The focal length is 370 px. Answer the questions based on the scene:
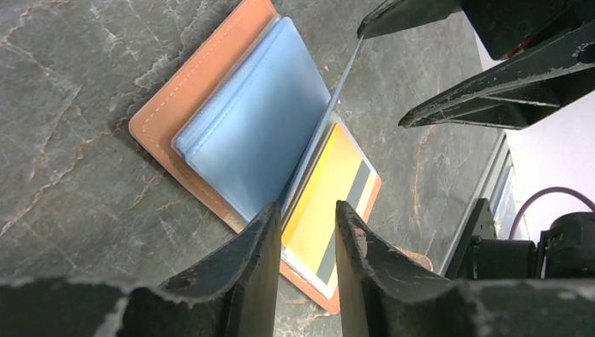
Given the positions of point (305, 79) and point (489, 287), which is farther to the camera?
point (305, 79)

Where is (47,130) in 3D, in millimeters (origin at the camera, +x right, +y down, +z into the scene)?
(-83, -13, 126)

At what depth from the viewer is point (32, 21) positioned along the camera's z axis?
125mm

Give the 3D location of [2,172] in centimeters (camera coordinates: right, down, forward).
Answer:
(-9.0, 0.1, 11.6)

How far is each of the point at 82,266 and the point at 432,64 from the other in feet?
1.212

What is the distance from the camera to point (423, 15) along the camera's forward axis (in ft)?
0.672

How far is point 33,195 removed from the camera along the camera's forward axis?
12.1cm

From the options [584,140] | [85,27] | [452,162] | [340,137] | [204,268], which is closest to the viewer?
[204,268]

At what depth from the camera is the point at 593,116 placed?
53.1cm

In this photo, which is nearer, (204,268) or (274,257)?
(204,268)

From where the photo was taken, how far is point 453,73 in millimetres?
440

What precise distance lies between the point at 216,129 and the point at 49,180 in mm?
60

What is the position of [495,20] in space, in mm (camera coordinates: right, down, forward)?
(113, -85, 205)

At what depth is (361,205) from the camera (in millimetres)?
244

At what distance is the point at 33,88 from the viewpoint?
0.406 ft

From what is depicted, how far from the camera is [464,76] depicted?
0.470m

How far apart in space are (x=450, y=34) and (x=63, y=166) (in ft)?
1.466

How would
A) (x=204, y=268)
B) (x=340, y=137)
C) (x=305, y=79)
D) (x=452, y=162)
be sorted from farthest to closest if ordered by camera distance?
(x=452, y=162) → (x=340, y=137) → (x=305, y=79) → (x=204, y=268)

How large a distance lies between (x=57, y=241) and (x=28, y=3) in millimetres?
80

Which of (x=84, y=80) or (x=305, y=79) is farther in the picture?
(x=305, y=79)

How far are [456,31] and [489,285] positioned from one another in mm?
510

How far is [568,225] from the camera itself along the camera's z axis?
1.111ft

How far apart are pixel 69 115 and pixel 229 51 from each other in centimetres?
7.5
